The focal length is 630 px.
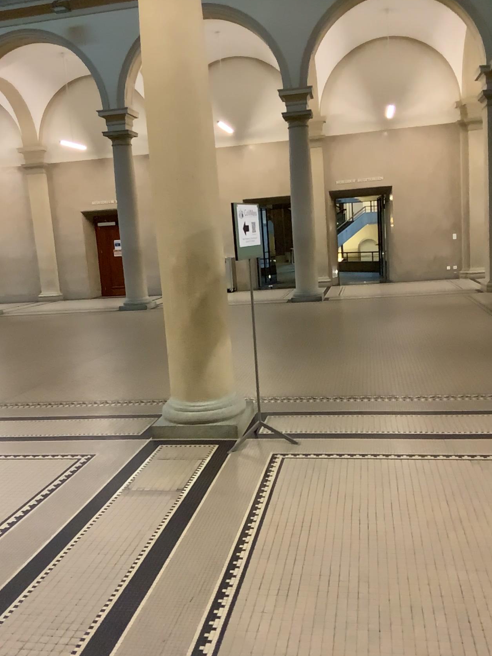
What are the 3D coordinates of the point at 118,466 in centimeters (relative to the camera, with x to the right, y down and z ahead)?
(-90, 98, 443)

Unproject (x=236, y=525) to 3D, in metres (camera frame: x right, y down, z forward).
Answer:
(-0.05, 1.08, 3.44)

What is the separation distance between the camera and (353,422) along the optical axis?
196 inches

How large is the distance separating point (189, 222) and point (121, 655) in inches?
125

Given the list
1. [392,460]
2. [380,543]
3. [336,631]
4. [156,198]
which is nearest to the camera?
[336,631]

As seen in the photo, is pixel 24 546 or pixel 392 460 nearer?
pixel 24 546

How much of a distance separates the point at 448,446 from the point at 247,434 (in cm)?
150

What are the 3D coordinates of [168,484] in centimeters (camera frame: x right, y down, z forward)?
(-50, 101, 406)

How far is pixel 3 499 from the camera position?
400cm

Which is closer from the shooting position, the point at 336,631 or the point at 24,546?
the point at 336,631

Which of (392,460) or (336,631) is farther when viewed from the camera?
(392,460)

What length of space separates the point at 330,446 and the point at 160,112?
9.25 ft

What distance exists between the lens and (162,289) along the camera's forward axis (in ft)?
16.3

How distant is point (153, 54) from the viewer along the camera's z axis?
478 centimetres

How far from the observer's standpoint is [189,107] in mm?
4692

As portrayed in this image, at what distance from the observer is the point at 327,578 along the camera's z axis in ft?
9.34

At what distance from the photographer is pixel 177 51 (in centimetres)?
466

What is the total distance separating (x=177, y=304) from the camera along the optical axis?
16.2ft

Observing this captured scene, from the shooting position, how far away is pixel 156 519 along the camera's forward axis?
11.7ft

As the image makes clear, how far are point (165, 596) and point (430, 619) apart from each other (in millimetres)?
1135

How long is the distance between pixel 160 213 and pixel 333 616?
10.9ft

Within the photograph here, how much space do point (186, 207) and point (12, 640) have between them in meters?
3.16

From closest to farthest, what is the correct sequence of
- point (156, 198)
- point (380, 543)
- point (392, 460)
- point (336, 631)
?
point (336, 631), point (380, 543), point (392, 460), point (156, 198)
